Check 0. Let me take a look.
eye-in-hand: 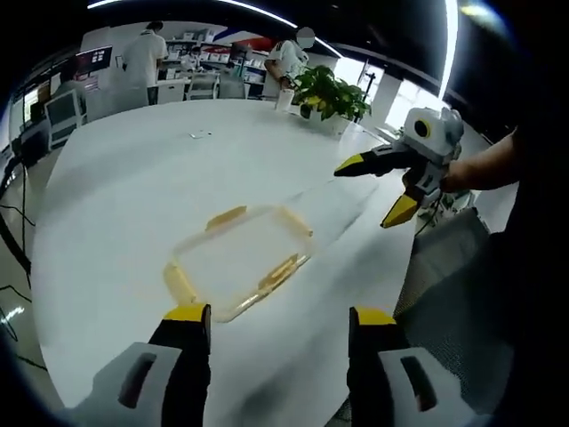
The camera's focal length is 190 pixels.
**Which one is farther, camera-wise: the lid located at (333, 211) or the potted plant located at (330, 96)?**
the potted plant

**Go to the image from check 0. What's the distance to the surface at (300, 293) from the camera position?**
about 21.3 centimeters

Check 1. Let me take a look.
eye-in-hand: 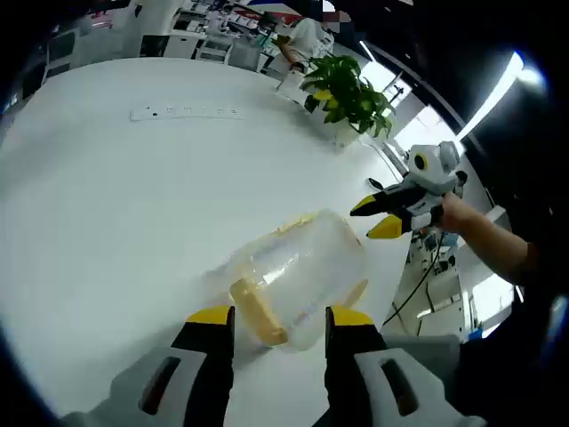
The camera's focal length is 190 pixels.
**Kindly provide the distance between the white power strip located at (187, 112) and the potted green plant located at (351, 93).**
about 50.4 centimeters

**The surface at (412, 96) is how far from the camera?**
about 368.7 centimeters

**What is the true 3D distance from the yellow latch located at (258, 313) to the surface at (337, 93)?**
about 65.5 centimeters

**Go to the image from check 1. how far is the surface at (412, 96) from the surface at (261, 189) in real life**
about 630.6 centimeters

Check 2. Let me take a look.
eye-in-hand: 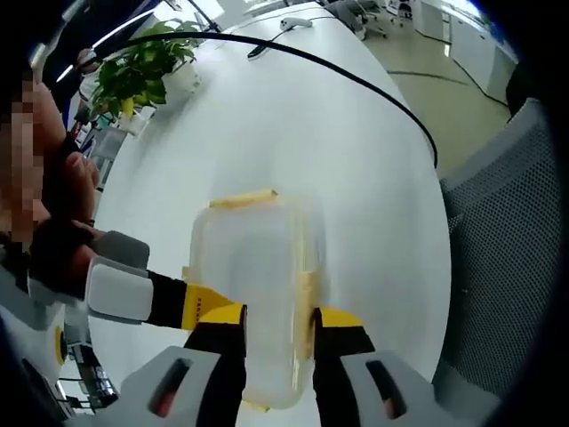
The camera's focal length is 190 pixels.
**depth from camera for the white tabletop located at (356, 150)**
about 20.6 centimeters

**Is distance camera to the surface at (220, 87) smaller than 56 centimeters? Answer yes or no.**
yes

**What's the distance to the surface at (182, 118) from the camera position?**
about 41.4 centimeters

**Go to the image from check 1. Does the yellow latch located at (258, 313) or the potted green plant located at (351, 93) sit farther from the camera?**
the potted green plant

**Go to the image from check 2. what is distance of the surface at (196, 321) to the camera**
about 8.2 centimeters

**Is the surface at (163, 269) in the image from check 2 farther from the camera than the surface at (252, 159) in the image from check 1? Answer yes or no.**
no

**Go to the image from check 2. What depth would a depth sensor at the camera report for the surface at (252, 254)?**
about 21.7 centimeters

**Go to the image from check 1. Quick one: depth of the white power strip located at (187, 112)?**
about 32.5 centimeters

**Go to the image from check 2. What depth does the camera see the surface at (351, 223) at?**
about 18.6 centimeters

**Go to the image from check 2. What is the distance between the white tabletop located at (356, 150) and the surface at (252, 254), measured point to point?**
about 17.6 centimeters

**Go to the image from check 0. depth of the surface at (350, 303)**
about 21.7 centimeters

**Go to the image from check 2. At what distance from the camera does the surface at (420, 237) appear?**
about 15.4 centimeters

